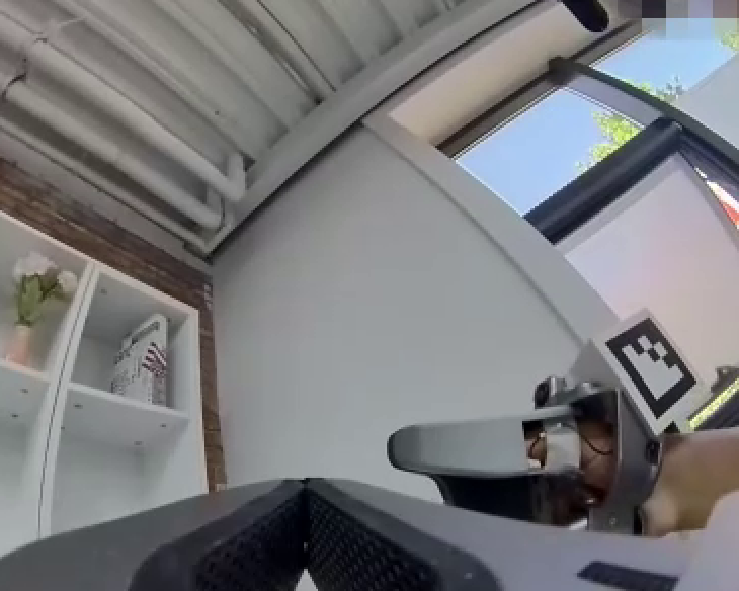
[INFO] range to the book at (142, 357): 57.4cm.
[INFO] pixel (245, 339) depth estimate: 111.4cm.
[INFO] pixel (138, 86) camera distance: 102.0cm.
[INFO] which farther pixel (39, 498) or pixel (120, 142): Pixel (120, 142).
[INFO] extra camera distance pixel (264, 266) compared to pixel (416, 215): 28.9cm.
[INFO] pixel (92, 237) camera depth: 90.7cm.
